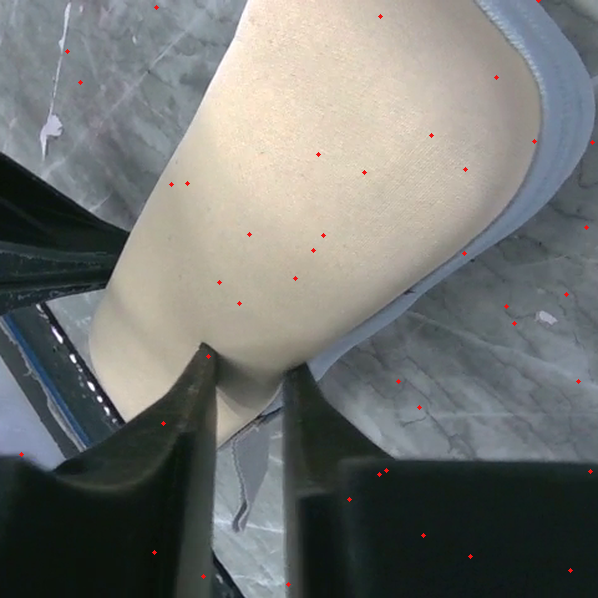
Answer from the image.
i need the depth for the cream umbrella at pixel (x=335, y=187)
11.1cm
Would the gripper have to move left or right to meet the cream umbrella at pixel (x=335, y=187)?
right
